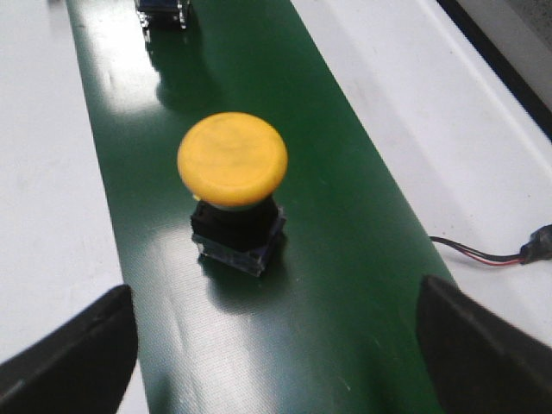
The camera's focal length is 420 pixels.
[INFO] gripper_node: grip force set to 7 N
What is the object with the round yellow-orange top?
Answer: It's a push button with a mushroom-shaped head on a black base.
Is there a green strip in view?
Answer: Yes, there is.
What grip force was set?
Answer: 7 N
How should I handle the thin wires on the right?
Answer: Gently, without pulling on them.
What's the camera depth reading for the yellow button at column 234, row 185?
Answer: 13.5 cm
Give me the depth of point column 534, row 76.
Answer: 34.9 cm
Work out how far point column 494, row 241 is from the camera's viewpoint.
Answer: 29.3 cm
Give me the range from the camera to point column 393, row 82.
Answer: 36.3 cm
